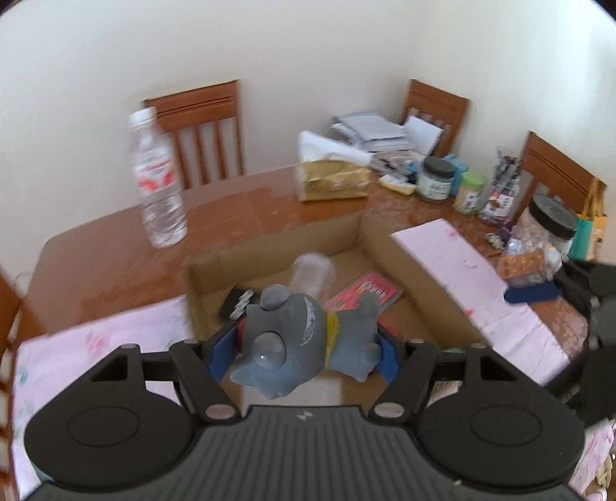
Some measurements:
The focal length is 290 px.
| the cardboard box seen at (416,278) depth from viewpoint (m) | 0.314 |
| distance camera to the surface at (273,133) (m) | 1.208 |
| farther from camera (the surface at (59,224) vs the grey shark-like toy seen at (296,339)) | surface at (59,224) |
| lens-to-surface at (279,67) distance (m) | 1.013 |
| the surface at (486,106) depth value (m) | 0.910 |
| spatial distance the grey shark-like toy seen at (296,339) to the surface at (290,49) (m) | 1.253 |
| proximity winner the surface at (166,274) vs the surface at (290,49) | surface at (166,274) |
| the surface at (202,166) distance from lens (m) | 1.095 |
